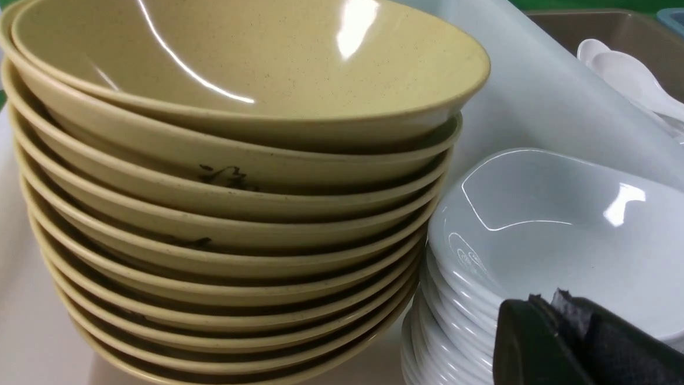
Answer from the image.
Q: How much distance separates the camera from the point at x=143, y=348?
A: 240 millimeters
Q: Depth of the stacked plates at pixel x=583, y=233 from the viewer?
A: 291 millimeters
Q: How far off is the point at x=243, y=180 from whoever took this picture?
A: 195 millimeters
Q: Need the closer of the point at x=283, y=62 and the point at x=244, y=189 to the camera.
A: the point at x=244, y=189
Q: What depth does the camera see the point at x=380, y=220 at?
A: 223 millimeters
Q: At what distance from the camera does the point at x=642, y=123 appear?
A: 351 millimeters
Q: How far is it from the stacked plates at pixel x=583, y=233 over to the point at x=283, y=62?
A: 213 millimeters
